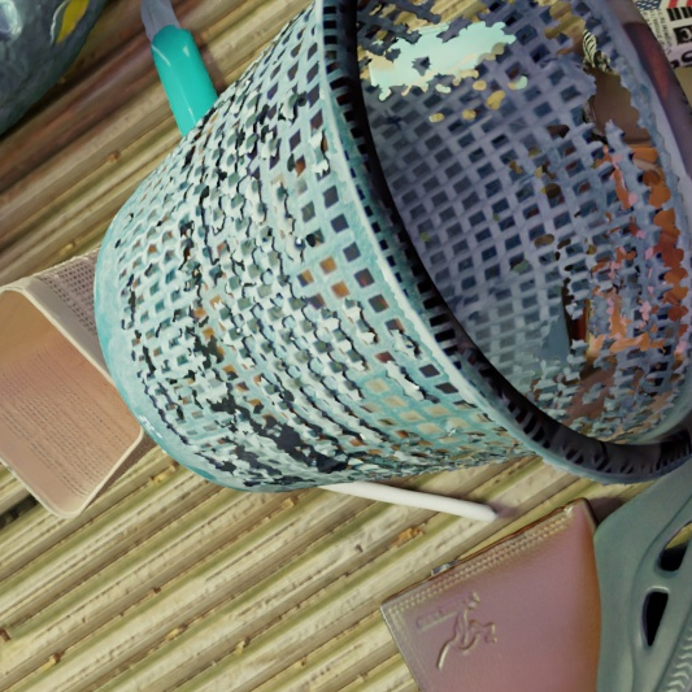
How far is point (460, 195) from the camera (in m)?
0.566
